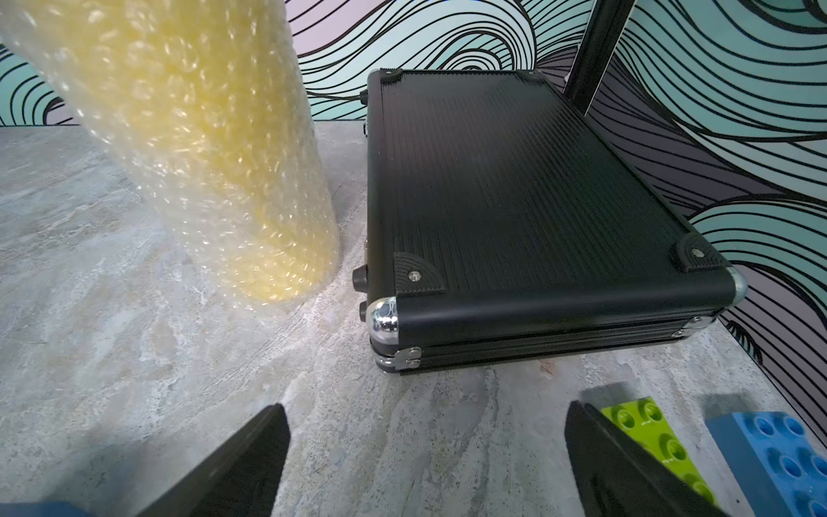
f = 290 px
Q: please estimate depth for the black case at (514, 202)
(Unit: cm) Just the number.
A: 19.0
Q: alignment move for the black case at (514, 202)? (Unit: cm) Just the number. Positive means right and down.
A: 6.0, -3.2
